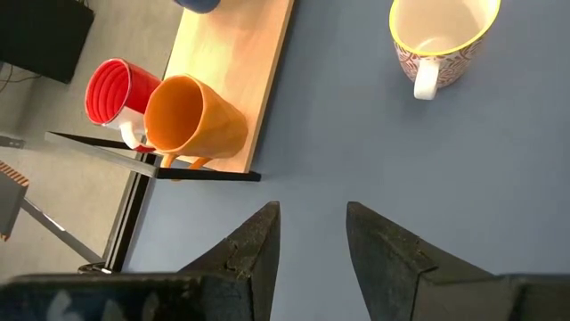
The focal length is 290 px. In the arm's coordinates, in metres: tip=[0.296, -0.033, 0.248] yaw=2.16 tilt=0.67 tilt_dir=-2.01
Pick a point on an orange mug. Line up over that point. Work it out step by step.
Orange mug: at (183, 105)
Going straight down, the gripper lands at: (379, 221)
Gap right in the image ≈ -0.208 m
Gap up in the image ≈ 0.138 m
Image right, in the arm's axes = (cos(yaw), sin(yaw)) = (cos(2.16), sin(2.16)) = (-0.556, 0.831)
Image up, in the arm's axes = (-sin(yaw), cos(yaw)) = (-0.831, -0.556)
Move = gap right · image right + gap up · image up = -0.208 · (-0.556, 0.831) + 0.138 · (-0.831, -0.556) = (0.001, -0.250) m
Goal = tip + move = (0.296, -0.033) + (0.001, -0.250) = (0.297, -0.283) m
Distance to move = √(0.001² + (-0.250)²) = 0.250 m
Lined up before the move (within 0.02 m)? 0.250 ≥ 0.02, so no
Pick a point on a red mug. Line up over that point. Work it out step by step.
Red mug: at (121, 86)
Going straight down, the gripper lands at: (379, 221)
Gap right in the image ≈ -0.298 m
Gap up in the image ≈ 0.174 m
Image right, in the arm's axes = (cos(yaw), sin(yaw)) = (cos(2.16), sin(2.16)) = (-0.556, 0.831)
Image up, in the arm's axes = (-sin(yaw), cos(yaw)) = (-0.831, -0.556)
Move = gap right · image right + gap up · image up = -0.298 · (-0.556, 0.831) + 0.174 · (-0.831, -0.556) = (0.021, -0.344) m
Goal = tip + move = (0.296, -0.033) + (0.021, -0.344) = (0.317, -0.377) m
Distance to move = √(0.021² + (-0.344)²) = 0.345 m
Lined up before the move (within 0.02 m)? 0.345 ≥ 0.02, so no
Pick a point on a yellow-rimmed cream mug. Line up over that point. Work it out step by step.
Yellow-rimmed cream mug: at (438, 27)
Going straight down, the gripper lands at: (379, 221)
Gap right in the image ≈ 0.079 m
Gap up in the image ≈ 0.200 m
Image right, in the arm's axes = (cos(yaw), sin(yaw)) = (cos(2.16), sin(2.16)) = (-0.556, 0.831)
Image up, in the arm's axes = (-sin(yaw), cos(yaw)) = (-0.831, -0.556)
Move = gap right · image right + gap up · image up = 0.079 · (-0.556, 0.831) + 0.200 · (-0.831, -0.556) = (-0.210, -0.046) m
Goal = tip + move = (0.296, -0.033) + (-0.210, -0.046) = (0.086, -0.079) m
Distance to move = √((-0.210)² + (-0.046)²) = 0.215 m
Lined up before the move (within 0.02 m)? 0.215 ≥ 0.02, so no
